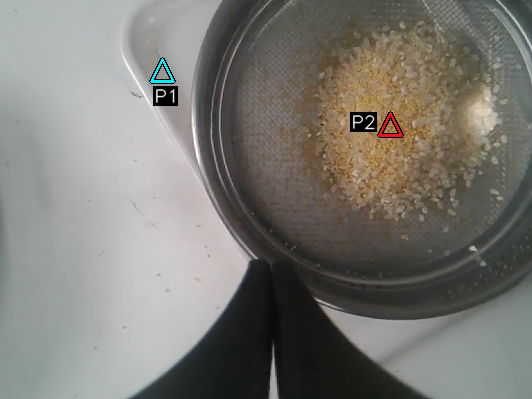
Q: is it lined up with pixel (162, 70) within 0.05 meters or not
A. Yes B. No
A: B
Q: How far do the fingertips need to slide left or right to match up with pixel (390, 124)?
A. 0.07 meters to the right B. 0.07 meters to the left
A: A
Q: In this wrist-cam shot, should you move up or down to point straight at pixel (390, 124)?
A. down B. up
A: B
